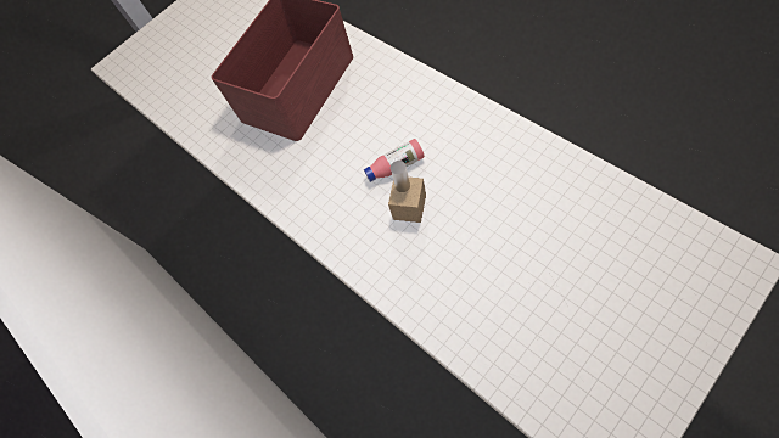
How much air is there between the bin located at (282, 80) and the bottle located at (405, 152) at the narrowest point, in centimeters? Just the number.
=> 19
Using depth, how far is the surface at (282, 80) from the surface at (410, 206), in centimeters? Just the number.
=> 51
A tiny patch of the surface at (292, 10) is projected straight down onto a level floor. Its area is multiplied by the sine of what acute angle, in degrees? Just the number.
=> 0
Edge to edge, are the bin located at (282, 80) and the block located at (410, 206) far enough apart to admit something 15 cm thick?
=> Yep
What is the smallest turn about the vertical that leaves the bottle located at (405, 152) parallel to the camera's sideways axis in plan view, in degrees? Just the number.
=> 28
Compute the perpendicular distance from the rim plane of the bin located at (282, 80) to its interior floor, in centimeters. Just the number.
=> 14
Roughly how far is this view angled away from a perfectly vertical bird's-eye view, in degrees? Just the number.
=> 28
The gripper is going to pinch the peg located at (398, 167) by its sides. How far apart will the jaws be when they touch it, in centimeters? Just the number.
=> 3
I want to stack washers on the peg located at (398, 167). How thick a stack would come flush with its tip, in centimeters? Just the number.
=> 7
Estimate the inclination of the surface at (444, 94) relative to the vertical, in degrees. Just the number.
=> 90
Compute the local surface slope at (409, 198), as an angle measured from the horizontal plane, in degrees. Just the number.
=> 1
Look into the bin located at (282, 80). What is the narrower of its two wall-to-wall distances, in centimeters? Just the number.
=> 16
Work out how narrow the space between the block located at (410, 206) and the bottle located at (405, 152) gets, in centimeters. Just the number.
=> 3
